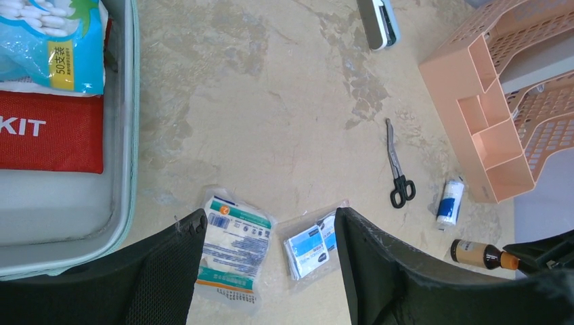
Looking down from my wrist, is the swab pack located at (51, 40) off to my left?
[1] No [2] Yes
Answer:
[2]
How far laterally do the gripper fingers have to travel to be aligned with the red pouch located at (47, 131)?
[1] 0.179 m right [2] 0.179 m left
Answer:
[2]
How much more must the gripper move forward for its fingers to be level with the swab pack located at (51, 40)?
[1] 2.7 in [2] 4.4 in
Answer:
[2]
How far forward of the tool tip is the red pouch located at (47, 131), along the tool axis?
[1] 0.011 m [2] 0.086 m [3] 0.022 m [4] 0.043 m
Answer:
[2]
